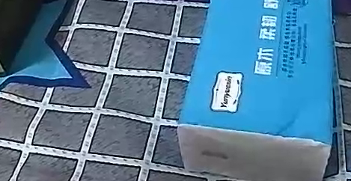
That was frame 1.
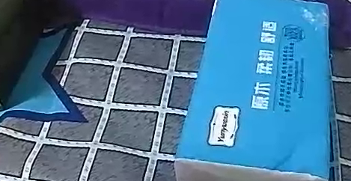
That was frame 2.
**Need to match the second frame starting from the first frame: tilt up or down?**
up

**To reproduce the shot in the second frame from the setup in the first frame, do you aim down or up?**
up

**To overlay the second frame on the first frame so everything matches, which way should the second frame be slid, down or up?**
up

